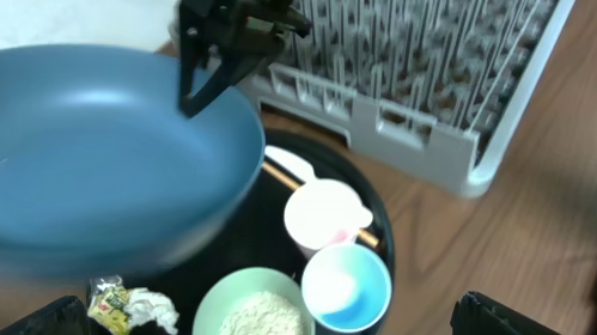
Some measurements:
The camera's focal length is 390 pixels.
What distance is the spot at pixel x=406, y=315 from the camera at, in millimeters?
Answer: Its depth is about 407 mm.
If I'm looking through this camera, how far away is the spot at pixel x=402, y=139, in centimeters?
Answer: That's 46.4 cm.
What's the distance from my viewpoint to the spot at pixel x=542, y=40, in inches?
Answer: Its depth is about 22.4 in.
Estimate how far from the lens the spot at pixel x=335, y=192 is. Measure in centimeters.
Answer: 39.9 cm from the camera.
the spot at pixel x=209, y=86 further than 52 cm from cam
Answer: No.
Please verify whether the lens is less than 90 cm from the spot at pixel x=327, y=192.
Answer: Yes.
